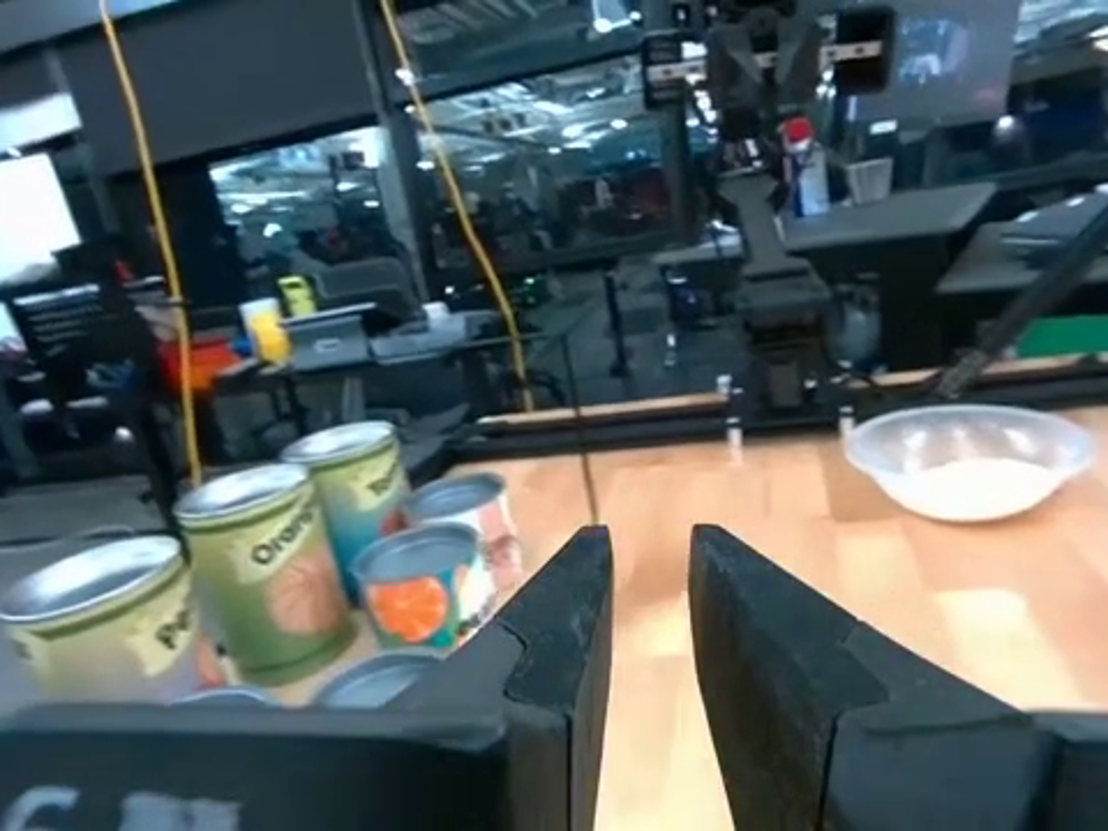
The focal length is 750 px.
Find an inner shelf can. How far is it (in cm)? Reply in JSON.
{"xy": [423, 578], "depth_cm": 34.7}
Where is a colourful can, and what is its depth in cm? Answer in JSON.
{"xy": [95, 615], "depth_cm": 28.6}
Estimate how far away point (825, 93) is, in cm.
57.1
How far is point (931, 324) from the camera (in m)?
1.02
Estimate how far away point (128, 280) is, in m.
2.27
